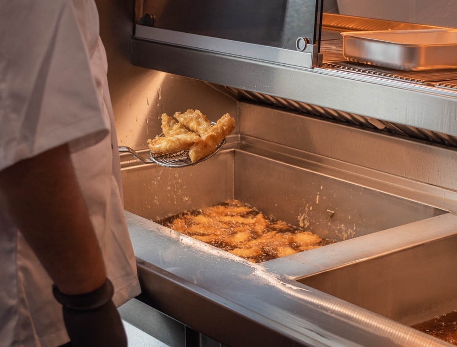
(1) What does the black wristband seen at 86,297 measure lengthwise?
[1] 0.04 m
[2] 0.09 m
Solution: [2] 0.09 m
